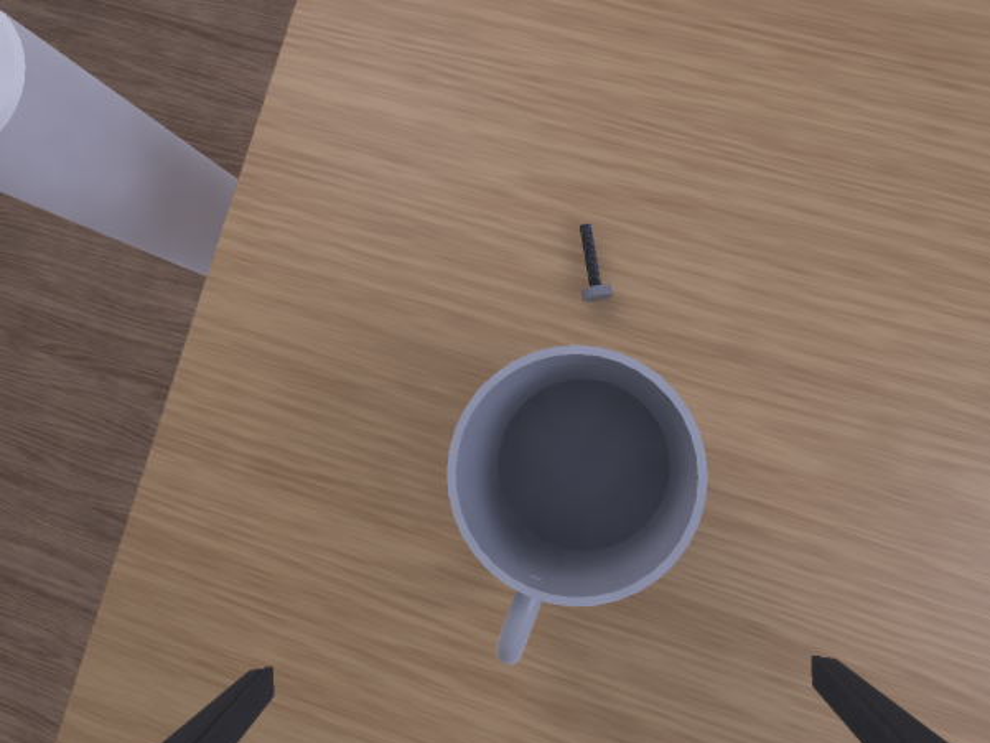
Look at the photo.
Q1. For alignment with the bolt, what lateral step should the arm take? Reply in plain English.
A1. Roughly 1.0 inches to the right.

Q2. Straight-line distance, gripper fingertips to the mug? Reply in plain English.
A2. 8.1 inches in a straight line.

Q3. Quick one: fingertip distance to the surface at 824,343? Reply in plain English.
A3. About 9.9 inches.

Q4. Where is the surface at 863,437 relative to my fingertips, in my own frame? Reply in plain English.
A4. 5.9 inches to the right, 0.7 inches up and 7.8 inches forward in the hand's frame.

